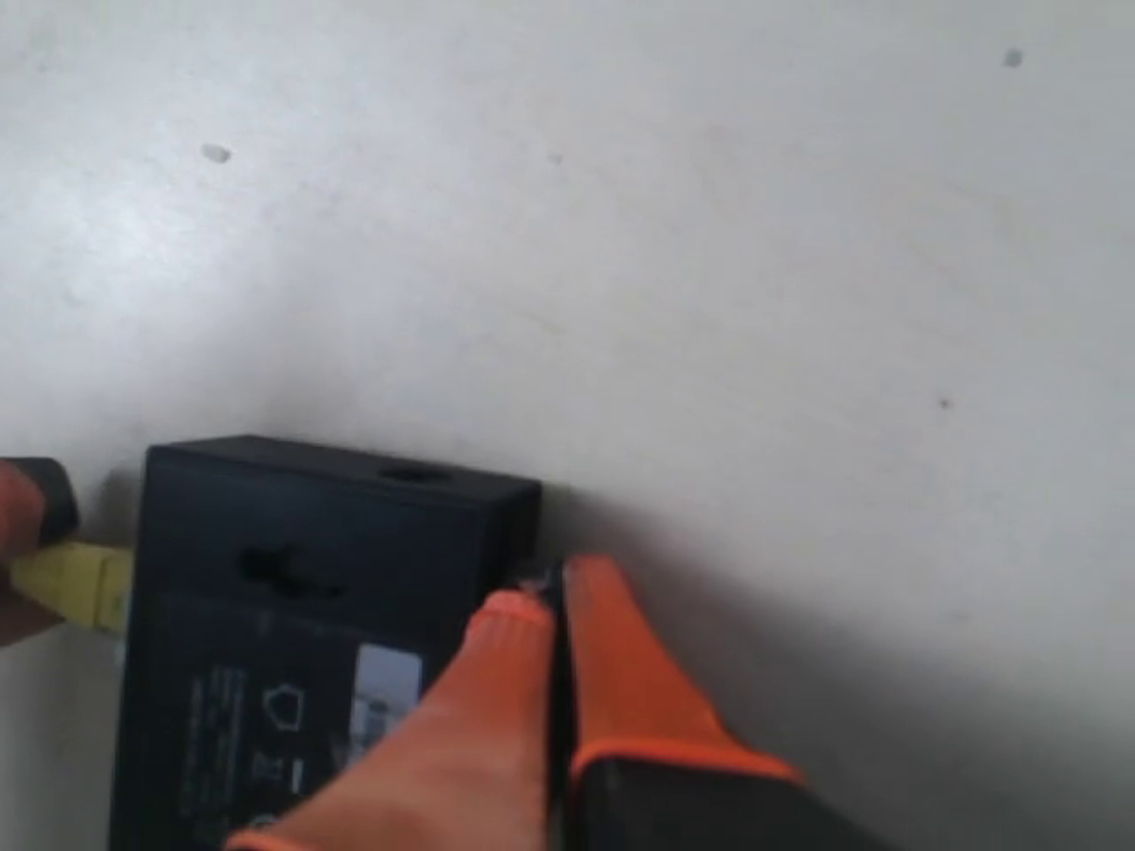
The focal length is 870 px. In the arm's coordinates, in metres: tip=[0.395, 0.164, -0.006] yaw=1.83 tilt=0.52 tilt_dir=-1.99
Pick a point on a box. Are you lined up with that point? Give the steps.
Box: at (302, 603)
Where the gripper would land: (587, 602)
Gap right in the image: about -0.027 m
Gap up in the image: about 0.004 m
Image right, in the arm's axes = (cos(yaw), sin(yaw)) = (cos(1.83), sin(1.83)) = (-0.256, 0.967)
Image up, in the arm's axes = (-sin(yaw), cos(yaw)) = (-0.967, -0.256)
Move = gap right * image right + gap up * image up = -0.027 * (-0.256, 0.967) + 0.004 * (-0.967, -0.256) = (0.003, -0.027) m
Target = tip + move = (0.395, 0.164) + (0.003, -0.027) = (0.398, 0.137) m
Length of the move = sqrt(0.003^2 + (-0.027)^2) = 0.027 m
Lined up (within 0.02 m)? 0.027 >= 0.02, so no
